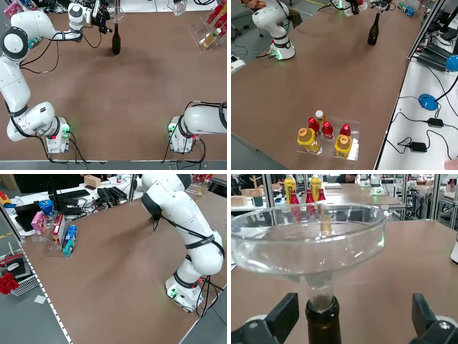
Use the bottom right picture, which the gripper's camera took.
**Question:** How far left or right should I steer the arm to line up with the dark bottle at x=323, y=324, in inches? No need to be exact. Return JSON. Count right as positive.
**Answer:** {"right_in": -1}

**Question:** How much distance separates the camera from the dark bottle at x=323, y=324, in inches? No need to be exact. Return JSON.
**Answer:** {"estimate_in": 6}

